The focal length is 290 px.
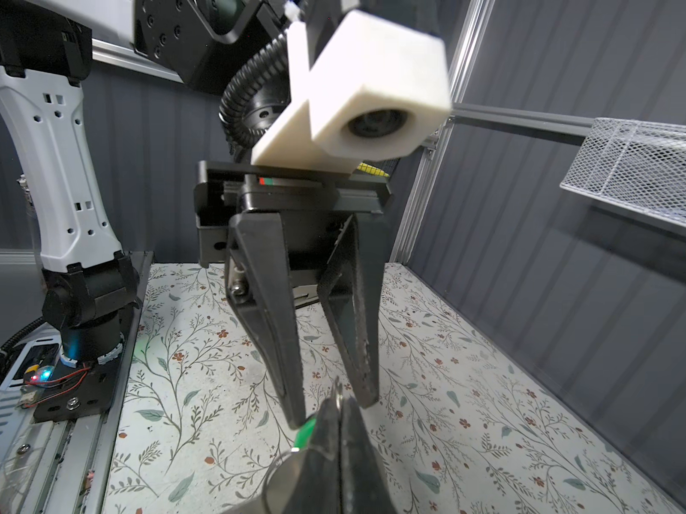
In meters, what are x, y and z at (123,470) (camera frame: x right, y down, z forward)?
(-0.235, 0.214, 0.311)

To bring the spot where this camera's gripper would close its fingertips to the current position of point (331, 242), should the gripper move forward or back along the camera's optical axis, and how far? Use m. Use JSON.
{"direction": "forward", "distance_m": 0.068}

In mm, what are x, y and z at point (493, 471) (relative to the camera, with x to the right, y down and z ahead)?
(210, 280, 411)

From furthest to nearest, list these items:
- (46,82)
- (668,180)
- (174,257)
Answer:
(174,257), (668,180), (46,82)

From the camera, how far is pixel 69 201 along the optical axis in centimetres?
31.8

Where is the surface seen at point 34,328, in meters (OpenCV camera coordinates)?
(-0.444, 0.096, 0.414)

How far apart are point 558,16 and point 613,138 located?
1.159ft

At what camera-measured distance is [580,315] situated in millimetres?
571

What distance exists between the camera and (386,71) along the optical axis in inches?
2.70

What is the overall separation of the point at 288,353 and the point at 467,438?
45.4cm

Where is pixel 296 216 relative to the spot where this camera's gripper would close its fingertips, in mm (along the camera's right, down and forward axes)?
(-20, -66, 36)

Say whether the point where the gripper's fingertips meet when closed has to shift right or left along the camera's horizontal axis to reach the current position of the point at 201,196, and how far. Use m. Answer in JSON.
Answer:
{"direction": "left", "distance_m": 0.059}

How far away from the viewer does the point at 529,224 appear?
2.154ft

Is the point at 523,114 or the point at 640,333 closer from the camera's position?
the point at 640,333

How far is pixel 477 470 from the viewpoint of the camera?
0.407m

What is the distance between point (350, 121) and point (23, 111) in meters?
0.385

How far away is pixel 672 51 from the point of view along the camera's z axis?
18.01 inches

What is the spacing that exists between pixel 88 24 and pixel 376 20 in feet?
0.972

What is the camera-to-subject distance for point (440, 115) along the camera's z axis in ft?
0.256

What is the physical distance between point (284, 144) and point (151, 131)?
636 millimetres

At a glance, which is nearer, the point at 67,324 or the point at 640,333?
the point at 67,324

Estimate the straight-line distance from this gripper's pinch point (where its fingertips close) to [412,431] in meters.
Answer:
0.405

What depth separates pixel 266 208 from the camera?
0.400 ft

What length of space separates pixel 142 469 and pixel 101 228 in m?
0.262

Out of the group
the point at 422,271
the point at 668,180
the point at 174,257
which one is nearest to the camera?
the point at 668,180

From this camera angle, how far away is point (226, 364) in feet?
1.502
